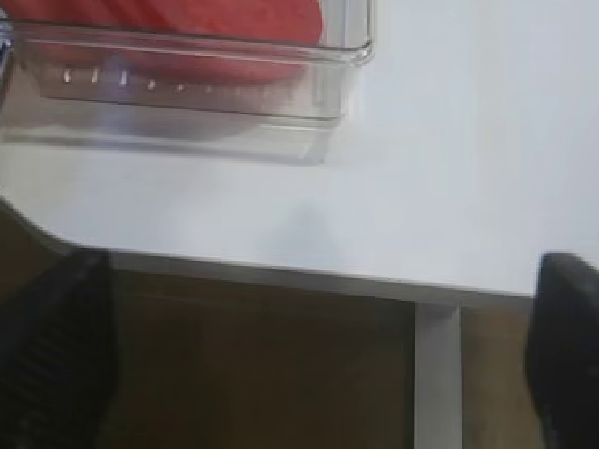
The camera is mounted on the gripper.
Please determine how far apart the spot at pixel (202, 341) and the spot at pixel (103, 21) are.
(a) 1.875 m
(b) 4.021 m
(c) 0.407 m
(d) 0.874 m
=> d
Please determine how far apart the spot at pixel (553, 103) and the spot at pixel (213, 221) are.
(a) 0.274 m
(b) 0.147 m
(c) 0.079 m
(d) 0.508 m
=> b
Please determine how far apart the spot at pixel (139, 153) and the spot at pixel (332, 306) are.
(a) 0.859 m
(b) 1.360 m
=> a
